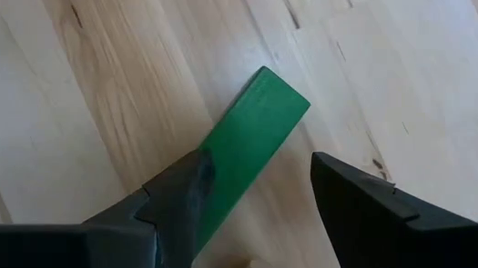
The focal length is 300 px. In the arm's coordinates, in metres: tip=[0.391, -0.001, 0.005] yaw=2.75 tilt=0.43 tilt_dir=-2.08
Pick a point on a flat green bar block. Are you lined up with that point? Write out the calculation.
Flat green bar block: at (270, 118)
Going straight down, the gripper lands at: (261, 161)
Gap right in the image ≈ 0.003 m
Gap up in the image ≈ 0.016 m
Image right, in the arm's axes = (cos(yaw), sin(yaw)) = (cos(2.75), sin(2.75)) = (-0.924, 0.382)
Image up, in the arm's axes = (-sin(yaw), cos(yaw)) = (-0.382, -0.924)
Move = gap right * image right + gap up * image up = 0.003 * (-0.924, 0.382) + 0.016 * (-0.382, -0.924) = (-0.009, -0.014) m
Target = tip + move = (0.391, -0.001) + (-0.009, -0.014) = (0.382, -0.015) m
Length of the move = sqrt((-0.009)^2 + (-0.014)^2) = 0.017 m
Lined up (within 0.02 m)? 0.017 < 0.02, so yes
